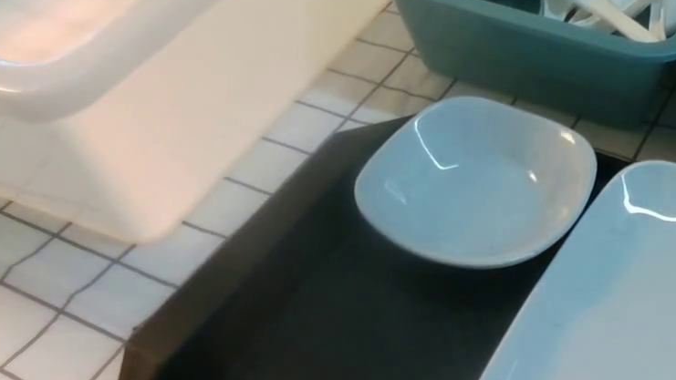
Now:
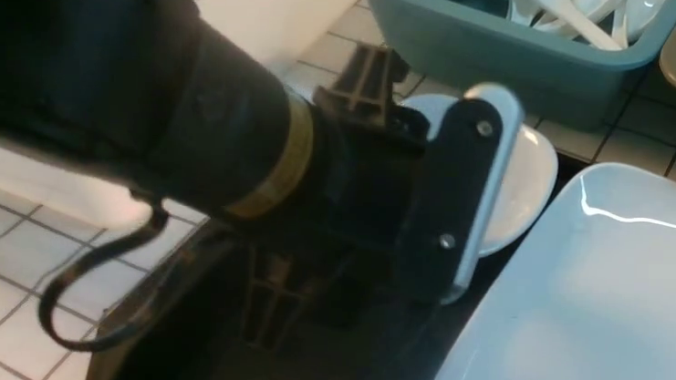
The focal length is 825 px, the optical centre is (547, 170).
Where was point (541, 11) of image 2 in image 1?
[574, 7]
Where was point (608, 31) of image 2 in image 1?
[645, 25]
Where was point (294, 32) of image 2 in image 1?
[322, 39]
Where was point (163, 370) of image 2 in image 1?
out of view
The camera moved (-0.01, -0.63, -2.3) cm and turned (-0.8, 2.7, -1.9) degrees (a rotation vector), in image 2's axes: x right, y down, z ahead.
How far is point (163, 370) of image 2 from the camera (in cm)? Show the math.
Match in image 1: out of view, so can't triangulate
Estimated depth ≈ 42.4 cm
